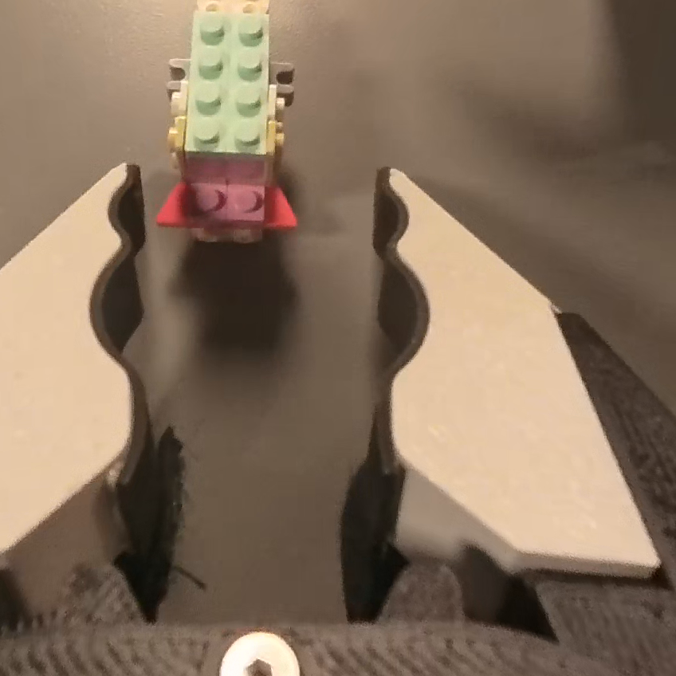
The dark table located at (603, 209) is how far from the camera?
~16.4 cm.
Quick one: depth of the spot at pixel (190, 512)?
~14.0 cm.
How far apart, point to point, are the dark table located at (603, 209) and the spot at pixel (432, 371)?
~10.1 cm.
Estimate how far from the lens the spot at pixel (277, 133) is.
~12.2 cm.
